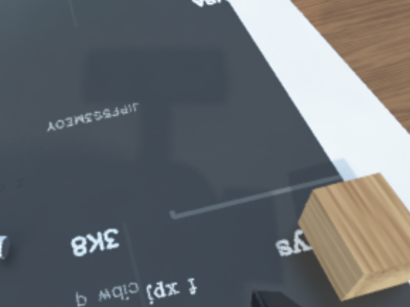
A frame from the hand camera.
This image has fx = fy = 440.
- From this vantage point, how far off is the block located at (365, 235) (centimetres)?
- 16.9 cm from the camera.
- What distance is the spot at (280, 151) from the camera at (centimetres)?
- About 22.4 cm.
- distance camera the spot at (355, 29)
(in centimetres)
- The spot at (355, 29) sits about 165.4 cm away.
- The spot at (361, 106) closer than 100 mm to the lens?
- No
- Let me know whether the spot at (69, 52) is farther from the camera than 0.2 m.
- Yes
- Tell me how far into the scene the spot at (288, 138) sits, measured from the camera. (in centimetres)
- It's about 22.9 cm away.
